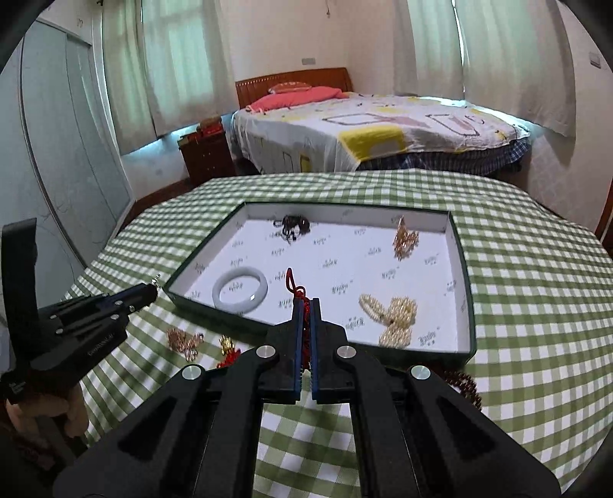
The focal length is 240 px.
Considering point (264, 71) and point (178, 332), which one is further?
point (264, 71)

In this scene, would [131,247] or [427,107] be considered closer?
[131,247]

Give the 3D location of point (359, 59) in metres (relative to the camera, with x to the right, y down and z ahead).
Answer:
(0.608, -2.152, 2.030)

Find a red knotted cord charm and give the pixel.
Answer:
[297,293]

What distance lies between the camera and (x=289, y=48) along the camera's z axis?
6.480 ft

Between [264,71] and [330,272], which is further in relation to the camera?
[264,71]

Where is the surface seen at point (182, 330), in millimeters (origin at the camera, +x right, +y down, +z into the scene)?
(-145, 98, 236)

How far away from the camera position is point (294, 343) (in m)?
0.079

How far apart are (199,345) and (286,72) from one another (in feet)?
9.225

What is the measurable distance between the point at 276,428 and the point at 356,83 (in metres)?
3.078

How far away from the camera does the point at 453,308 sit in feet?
0.670

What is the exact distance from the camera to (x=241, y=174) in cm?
216.2

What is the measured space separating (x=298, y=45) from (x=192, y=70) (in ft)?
4.054

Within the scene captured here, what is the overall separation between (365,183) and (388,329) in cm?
35.8

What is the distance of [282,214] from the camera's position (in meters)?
0.382

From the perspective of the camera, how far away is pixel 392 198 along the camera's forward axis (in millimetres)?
380

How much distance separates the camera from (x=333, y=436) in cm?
13.7

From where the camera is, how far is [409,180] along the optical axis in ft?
1.579
